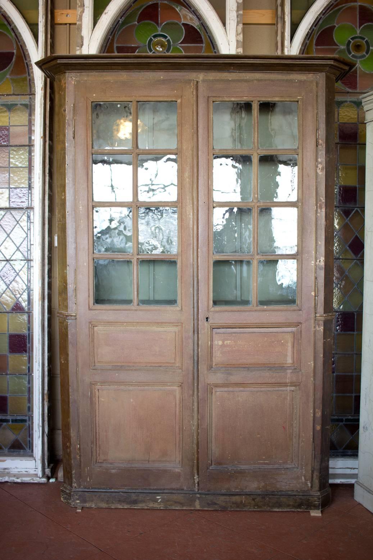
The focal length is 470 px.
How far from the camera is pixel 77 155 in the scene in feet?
8.89

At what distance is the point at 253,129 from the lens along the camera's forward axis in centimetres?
273

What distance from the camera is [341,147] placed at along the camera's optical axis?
10.6ft

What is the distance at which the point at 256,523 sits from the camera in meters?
2.64

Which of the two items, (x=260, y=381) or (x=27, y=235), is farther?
(x=27, y=235)

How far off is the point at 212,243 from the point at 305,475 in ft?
4.76

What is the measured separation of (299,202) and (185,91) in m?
0.91

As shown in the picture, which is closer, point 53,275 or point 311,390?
point 311,390

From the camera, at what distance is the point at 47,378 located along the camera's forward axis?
3246mm

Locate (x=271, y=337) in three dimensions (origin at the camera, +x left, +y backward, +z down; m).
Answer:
(-0.49, -2.75, 0.34)

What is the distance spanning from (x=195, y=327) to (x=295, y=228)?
81cm

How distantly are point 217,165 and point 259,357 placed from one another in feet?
3.72

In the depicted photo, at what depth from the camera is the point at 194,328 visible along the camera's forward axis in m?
2.74

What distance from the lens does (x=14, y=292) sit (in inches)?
131

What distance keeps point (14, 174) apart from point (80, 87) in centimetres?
91

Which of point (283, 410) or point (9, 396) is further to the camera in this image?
point (9, 396)

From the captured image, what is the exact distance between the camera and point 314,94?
2.69m

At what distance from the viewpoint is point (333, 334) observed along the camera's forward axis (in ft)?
10.8

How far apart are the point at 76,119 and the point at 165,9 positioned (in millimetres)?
1236

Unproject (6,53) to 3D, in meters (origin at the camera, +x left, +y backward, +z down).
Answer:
(1.25, -3.28, -1.56)

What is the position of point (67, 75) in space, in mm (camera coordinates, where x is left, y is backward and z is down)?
(673, -2691, -1157)
